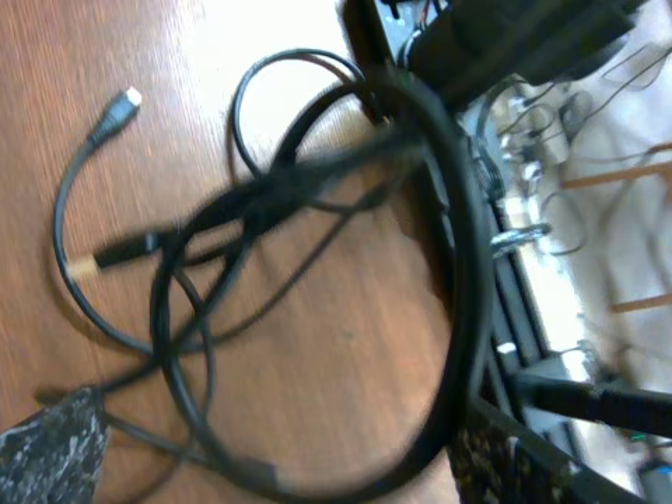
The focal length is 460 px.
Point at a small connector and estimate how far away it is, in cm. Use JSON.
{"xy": [119, 112], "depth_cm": 30.0}
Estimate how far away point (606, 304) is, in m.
1.456
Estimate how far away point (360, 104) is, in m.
0.356
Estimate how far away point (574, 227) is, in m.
1.472
